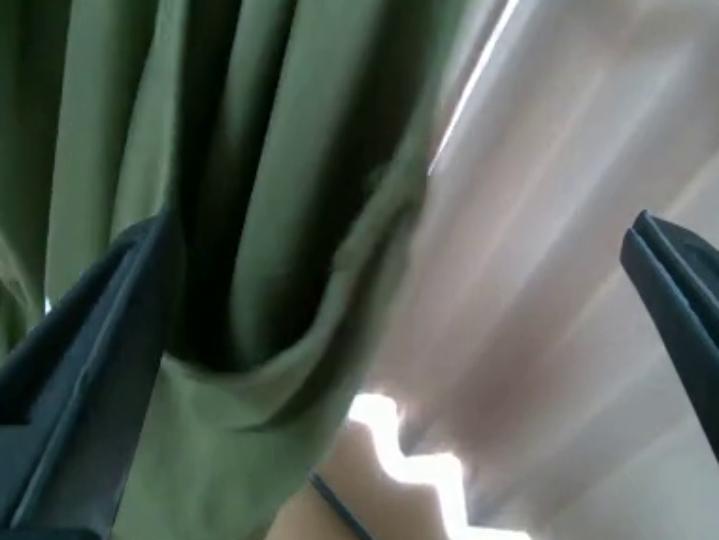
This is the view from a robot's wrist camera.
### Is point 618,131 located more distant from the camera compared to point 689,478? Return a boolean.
false

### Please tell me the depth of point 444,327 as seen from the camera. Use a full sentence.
From the lens, point 444,327 is about 97.1 cm away.

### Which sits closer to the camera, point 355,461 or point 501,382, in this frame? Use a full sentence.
Between point 355,461 and point 501,382, the one more in the foreground is point 501,382.

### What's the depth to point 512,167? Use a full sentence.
Point 512,167 sits 74.8 cm from the camera.

